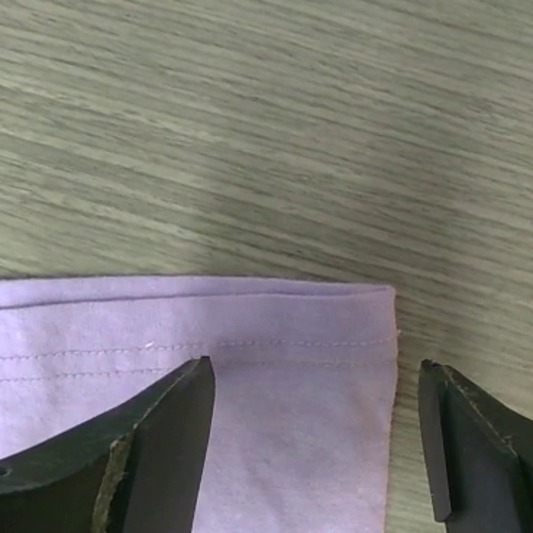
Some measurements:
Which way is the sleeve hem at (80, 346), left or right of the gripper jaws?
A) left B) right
A) left
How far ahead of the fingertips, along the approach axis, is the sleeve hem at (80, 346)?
10mm
